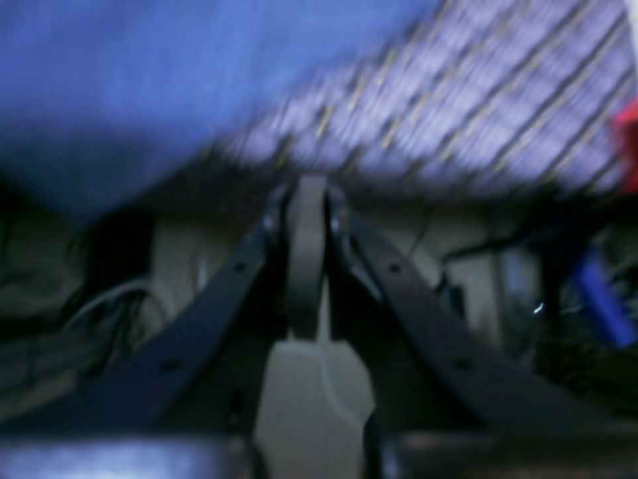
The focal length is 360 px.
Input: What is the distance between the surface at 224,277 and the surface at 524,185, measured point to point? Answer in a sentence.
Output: In the real scene, the surface at 224,277 and the surface at 524,185 are separated by 22.0 centimeters, point to point.
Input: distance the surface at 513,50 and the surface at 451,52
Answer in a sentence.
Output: Taking depth into account, the surface at 513,50 and the surface at 451,52 are 4.6 centimeters apart.
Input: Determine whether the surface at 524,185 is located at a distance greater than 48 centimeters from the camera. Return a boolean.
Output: False
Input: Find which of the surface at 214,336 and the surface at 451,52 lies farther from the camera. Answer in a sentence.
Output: Of the surface at 214,336 and the surface at 451,52, the more remote from the camera is the surface at 451,52.
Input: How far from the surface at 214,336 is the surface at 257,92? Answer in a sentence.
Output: From the surface at 257,92 to the surface at 214,336 it is 15.5 centimeters.
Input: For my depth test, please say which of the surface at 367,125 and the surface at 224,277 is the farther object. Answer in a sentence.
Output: For the surface at 367,125 versus the surface at 224,277, the deeper object is the surface at 367,125.
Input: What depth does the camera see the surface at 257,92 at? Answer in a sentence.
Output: The estimated depth of the surface at 257,92 from the camera is 18.7 centimeters.
